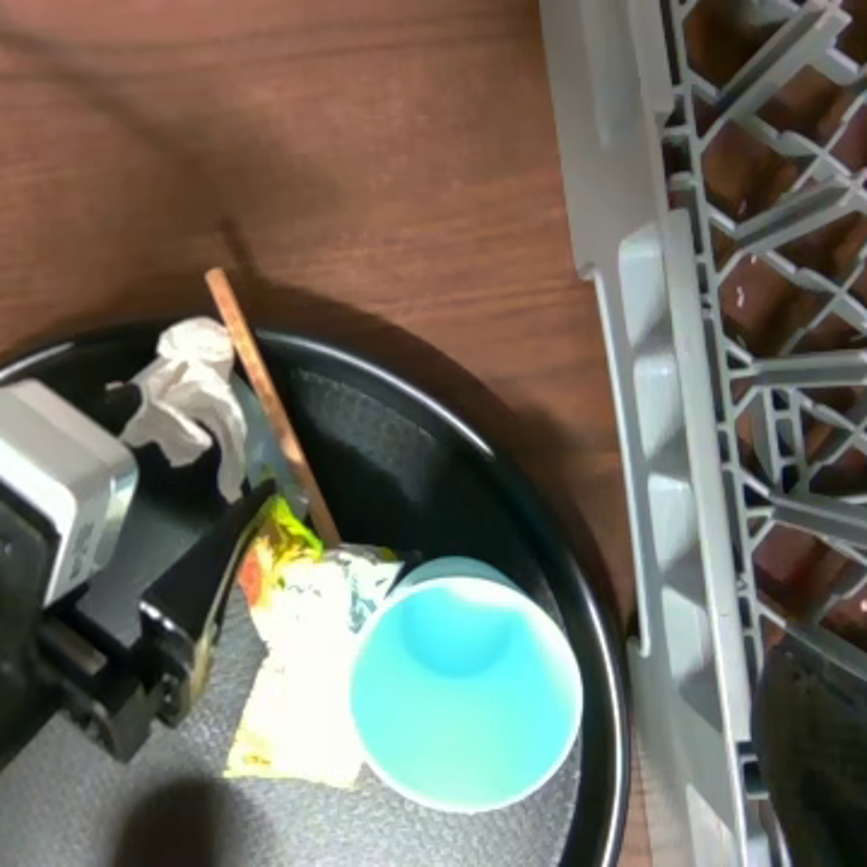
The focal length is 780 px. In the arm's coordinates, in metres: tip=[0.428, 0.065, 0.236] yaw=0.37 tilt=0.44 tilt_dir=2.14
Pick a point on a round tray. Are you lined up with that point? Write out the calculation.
Round tray: at (429, 494)
Spot straight below the gripper: (412, 513)
Gap right in the image ≈ 0.007 m
Gap up in the image ≈ 0.008 m
Image right, in the arm's axes = (cos(yaw), sin(yaw)) = (cos(0.37), sin(0.37)) = (0.932, 0.362)
Image up, in the arm's axes = (-sin(yaw), cos(yaw)) = (-0.362, 0.932)
Move = gap right × image right + gap up × image up = 0.007 × (0.932, 0.362) + 0.008 × (-0.362, 0.932) = (0.004, 0.010) m
New position = tip + move = (0.428, 0.065) + (0.004, 0.010) = (0.432, 0.075) m
Distance to move = √(0.004² + 0.010²) = 0.011 m
Lined up (within 0.02 m)? 0.011 < 0.02, so yes
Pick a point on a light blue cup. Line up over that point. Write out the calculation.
Light blue cup: at (468, 685)
Spot straight below the gripper: (412, 513)
Gap right in the image ≈ 0.023 m
Gap up in the image ≈ -0.067 m
Image right, in the arm's axes = (cos(yaw), sin(yaw)) = (cos(0.37), sin(0.37)) = (0.932, 0.362)
Image up, in the arm's axes = (-sin(yaw), cos(yaw)) = (-0.362, 0.932)
Move = gap right × image right + gap up × image up = 0.023 × (0.932, 0.362) + (-0.067) × (-0.362, 0.932) = (0.046, -0.054) m
New position = tip + move = (0.428, 0.065) + (0.046, -0.054) = (0.474, 0.011) m
Distance to move = √(0.046² + (-0.054)²) = 0.071 m
Lined up already (within 0.02 m)? 0.071 ≥ 0.02, so no
